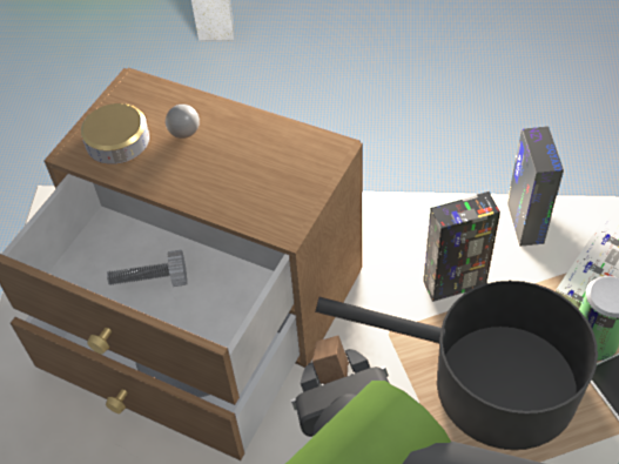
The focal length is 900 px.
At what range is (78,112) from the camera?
100.43 inches

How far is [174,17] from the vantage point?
2.790 m

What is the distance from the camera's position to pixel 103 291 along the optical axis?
121.2 centimetres

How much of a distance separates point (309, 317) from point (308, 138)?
0.792 ft

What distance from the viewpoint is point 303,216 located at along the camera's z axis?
43.60 inches

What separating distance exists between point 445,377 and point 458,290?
0.205m

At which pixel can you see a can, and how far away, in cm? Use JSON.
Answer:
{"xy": [115, 133], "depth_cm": 116.2}

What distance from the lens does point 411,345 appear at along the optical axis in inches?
51.52

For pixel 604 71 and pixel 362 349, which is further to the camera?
pixel 604 71

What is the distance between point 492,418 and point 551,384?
155 mm

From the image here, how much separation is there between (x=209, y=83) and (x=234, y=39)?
20.0 cm

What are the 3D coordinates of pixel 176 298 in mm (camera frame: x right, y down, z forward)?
(-177, 89, 1200)

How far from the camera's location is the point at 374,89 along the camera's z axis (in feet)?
8.360

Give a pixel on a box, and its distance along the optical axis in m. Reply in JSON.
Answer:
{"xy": [535, 186], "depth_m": 1.296}

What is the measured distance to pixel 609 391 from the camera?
1.241 meters

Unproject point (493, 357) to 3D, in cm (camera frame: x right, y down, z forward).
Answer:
(26.2, 17.9, 128.6)

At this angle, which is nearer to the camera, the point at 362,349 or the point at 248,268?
the point at 248,268

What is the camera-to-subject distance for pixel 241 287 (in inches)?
47.51

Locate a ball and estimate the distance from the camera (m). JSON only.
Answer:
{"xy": [182, 121], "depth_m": 1.165}
